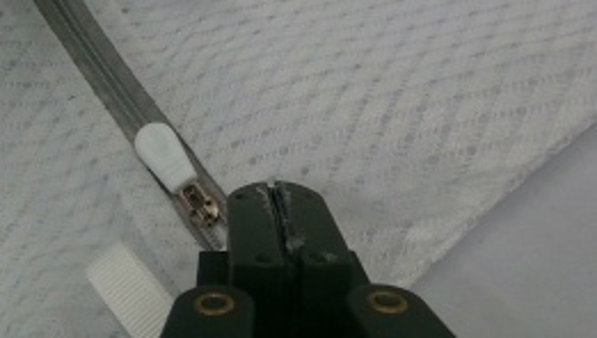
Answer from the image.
**Question:** Please estimate how far pixel (415, 1) lies from the zipper seen at (90, 58).
**Answer:** 0.090 m

**Question:** Compute the depth of pixel (300, 318) in camera coordinates.
**Answer:** 0.074 m

**Question:** Checking: how far is pixel (586, 186) from my camera right now?
**Answer:** 0.114 m

**Question:** how far away is pixel (586, 186) from pixel (252, 113)
**Answer:** 0.077 m

**Question:** Along the viewing direction, how far away is the zipper seen at (90, 58)?
**Answer:** 0.139 m

**Question:** Is pixel (406, 10) out past 0.097 m from the camera? Write 1 for yes and 0 for no.
**Answer:** 1

